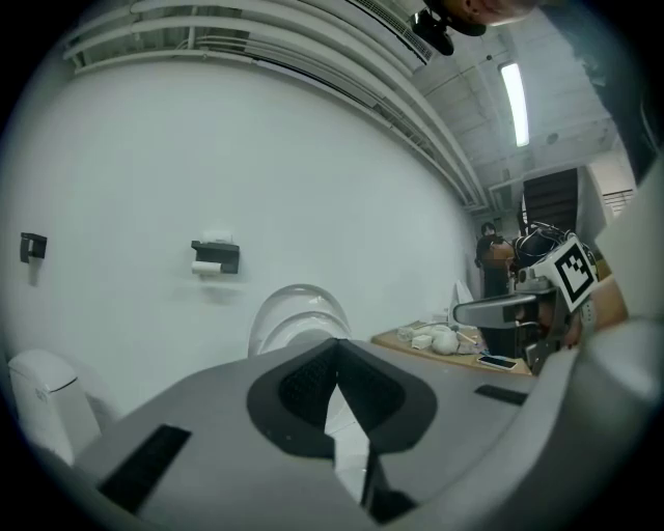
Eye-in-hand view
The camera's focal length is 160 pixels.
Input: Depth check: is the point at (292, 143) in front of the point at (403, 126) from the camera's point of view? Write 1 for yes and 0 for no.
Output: 1
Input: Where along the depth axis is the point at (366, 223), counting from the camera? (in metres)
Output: 0.971m
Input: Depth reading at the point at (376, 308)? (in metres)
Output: 0.940m
